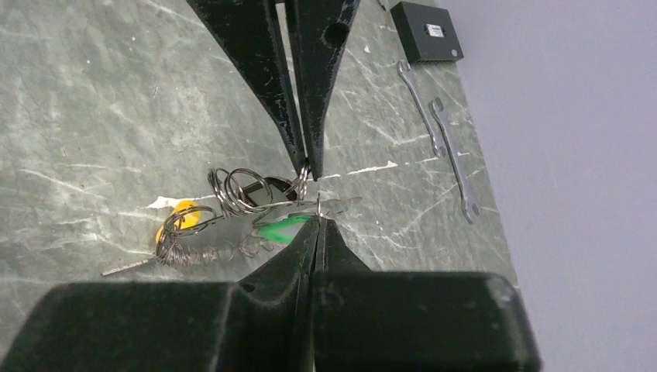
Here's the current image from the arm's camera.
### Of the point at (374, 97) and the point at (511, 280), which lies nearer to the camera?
The point at (374, 97) is closest.

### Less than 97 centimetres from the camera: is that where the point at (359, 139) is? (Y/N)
Y

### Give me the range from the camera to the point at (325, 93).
I'd say 12.3 centimetres.

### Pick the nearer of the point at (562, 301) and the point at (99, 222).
Closer: the point at (99, 222)

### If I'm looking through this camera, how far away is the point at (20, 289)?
It's roughly 21.6 centimetres from the lens.

